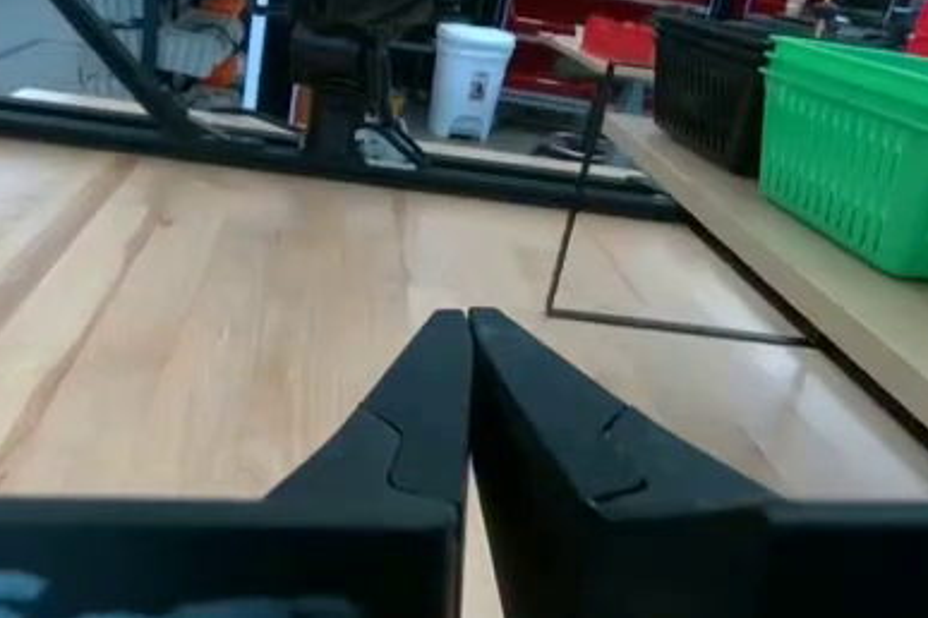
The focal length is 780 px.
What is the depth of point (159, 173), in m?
0.69
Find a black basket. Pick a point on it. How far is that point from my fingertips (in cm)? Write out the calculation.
Where the fingertips would meet: at (462, 337), depth ≈ 10.9 cm
Black basket: at (710, 53), depth ≈ 39.6 cm
Ahead = object depth − fingertip depth = 39.6 − 10.9 = 28.7 cm
Right of the fingertips ≈ 15.5 cm
Down from the fingertips ≈ -9.6 cm
Straight-line distance = √(ahead² + right² + down²) = √(28.7² + 15.5² + (-9.6)²) = 34.0 cm
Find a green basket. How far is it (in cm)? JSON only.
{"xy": [898, 130], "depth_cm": 26.6}
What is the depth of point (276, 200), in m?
0.67
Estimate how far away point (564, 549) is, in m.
0.06
